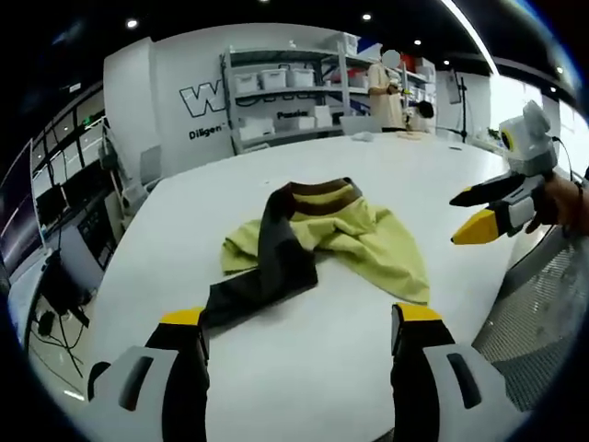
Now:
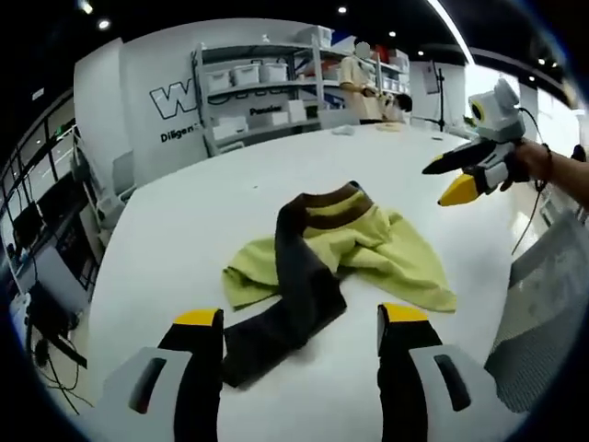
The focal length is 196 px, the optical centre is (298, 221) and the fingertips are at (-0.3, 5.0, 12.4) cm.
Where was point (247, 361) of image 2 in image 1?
[221, 312]
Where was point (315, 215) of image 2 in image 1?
[301, 202]
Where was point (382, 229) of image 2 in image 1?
[365, 220]
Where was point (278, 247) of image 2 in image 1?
[263, 225]
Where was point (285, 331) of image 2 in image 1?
[256, 291]
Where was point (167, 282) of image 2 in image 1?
[176, 253]
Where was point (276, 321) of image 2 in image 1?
[251, 282]
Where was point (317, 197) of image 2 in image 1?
[305, 186]
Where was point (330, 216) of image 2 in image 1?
[317, 205]
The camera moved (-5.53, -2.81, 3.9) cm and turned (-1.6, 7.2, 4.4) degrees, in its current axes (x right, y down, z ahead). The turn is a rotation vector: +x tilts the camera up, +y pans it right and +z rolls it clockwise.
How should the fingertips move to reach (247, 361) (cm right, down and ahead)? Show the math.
Same point in image 1: (221, 312)
Lens distortion: large, but it has little effect on this depth
With the camera's turn undone = (221, 312) rotated by (1.6, -7.2, -4.4) degrees = (200, 317)
Disparity in x = 200 - 247 = -47 px
Pixels from centre = 200 - 298 = -98 px
Depth = (focal length × move right - pixels from centre × move ahead) / disparity = (196 × (-5.53) - (-98) × 3.9) / (-47) = (-1083.88 - (-382.2)) / (-47) = -701.68 / (-47) = 14.9 cm
Right of the camera ≈ -5.0 cm
Down from the camera ≈ 13.6 cm
Offset = (right, down, depth) - fingertips = (-5.0, 13.6, 14.9) - (-0.3, 5.0, 12.4) = (-4.7, 8.6, 2.5) cm
Is that point where the fingertips would close? no
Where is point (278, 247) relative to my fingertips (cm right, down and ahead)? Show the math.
Same point in image 1: (263, 225)
Lens distortion: small
With the camera's turn undone = (263, 225) rotated by (1.6, -7.2, -4.4) degrees = (237, 223)
Disparity in x = 237 - 278 = -41 px
Pixels from centre = 237 - 298 = -61 px
Depth = (focal length × move right - pixels from centre × move ahead) / disparity = (196 × (-5.53) - (-61) × 3.9) / (-41) = (-1083.88 - (-237.9)) / (-41) = -845.98 / (-41) = 20.6 cm
Right of the camera = (x - centre x) × depth / focal length = (278 - 298) × 20.6 / 196 = -2.1 cm
Down from the camera = (y - centre y) × depth / focal length = (247 - 221) × 20.6 / 196 = 2.7 cm
Offset = (right, down, depth) - fingertips = (-2.1, 2.7, 20.6) - (-0.3, 5.0, 12.4) = (-1.8, -2.3, 8.2) cm
Is that point where the fingertips would close? no
